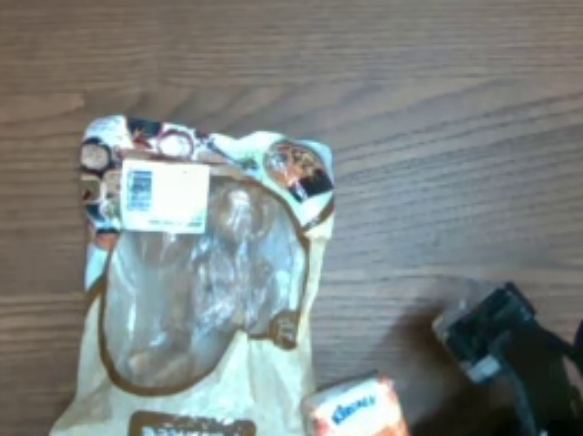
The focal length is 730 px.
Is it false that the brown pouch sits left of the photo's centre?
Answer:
No
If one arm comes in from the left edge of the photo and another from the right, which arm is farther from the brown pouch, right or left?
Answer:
Right
